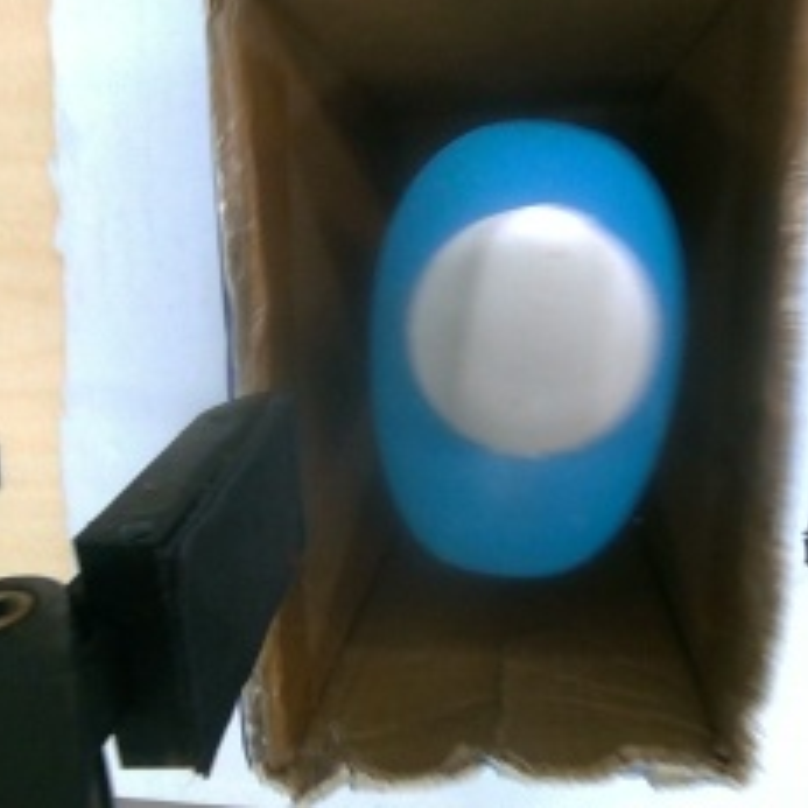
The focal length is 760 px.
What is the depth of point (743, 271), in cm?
14.6
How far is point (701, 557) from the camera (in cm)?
16.3
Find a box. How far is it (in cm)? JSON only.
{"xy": [585, 676], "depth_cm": 16.1}
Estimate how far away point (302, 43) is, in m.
0.16
